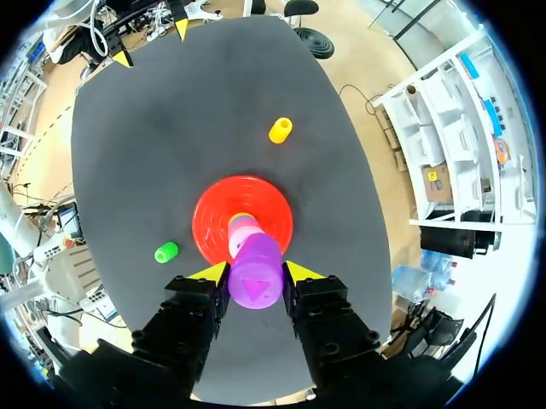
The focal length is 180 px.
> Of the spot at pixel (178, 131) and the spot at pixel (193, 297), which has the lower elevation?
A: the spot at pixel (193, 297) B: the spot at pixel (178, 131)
B
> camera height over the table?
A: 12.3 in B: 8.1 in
A
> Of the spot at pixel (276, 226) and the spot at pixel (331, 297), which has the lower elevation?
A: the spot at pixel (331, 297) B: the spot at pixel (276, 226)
B
